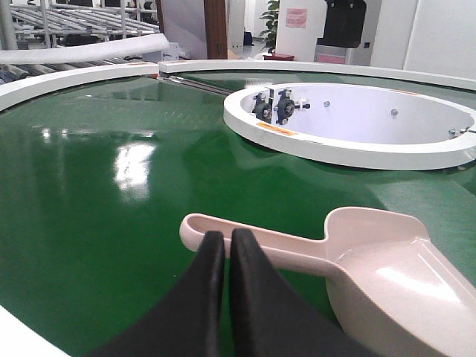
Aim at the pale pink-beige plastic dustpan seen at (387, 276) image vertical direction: Down.
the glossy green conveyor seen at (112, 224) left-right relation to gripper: Left.
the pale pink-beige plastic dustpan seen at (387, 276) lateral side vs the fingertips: Right.
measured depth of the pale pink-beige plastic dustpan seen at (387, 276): 36.6 centimeters.
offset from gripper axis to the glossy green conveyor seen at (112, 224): 12.9 centimeters left, 15.6 centimeters down.
